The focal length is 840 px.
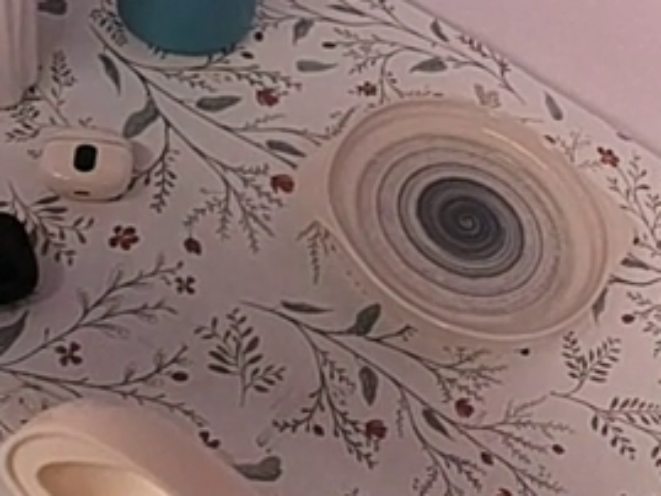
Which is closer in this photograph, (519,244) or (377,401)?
(377,401)

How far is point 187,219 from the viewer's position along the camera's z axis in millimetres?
476

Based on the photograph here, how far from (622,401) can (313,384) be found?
187 millimetres

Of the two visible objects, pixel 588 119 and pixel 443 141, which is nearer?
pixel 443 141

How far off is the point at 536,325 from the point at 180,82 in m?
0.275

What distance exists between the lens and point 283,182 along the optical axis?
0.510 m

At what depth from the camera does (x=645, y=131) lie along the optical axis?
614mm

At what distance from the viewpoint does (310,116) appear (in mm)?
548

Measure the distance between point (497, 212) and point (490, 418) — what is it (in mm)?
140

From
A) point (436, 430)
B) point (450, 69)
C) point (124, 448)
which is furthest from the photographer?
point (450, 69)

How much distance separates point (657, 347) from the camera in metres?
0.502

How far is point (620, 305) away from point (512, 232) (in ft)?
0.282

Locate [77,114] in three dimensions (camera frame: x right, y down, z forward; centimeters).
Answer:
(-15.8, -8.3, 50.4)

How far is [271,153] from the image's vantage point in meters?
0.522

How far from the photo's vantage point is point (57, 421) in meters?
0.091

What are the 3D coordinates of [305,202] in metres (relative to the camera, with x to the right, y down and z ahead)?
(-0.015, -0.027, 0.503)

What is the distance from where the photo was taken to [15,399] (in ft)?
1.273

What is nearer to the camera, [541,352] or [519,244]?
[541,352]

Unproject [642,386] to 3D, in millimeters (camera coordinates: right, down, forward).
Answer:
(189, 85, 481)

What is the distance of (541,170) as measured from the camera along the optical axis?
1.812 feet

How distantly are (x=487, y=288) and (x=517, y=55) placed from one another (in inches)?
9.23

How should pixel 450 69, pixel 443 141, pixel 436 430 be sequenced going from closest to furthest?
pixel 436 430 < pixel 443 141 < pixel 450 69

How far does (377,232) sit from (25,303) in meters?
0.204
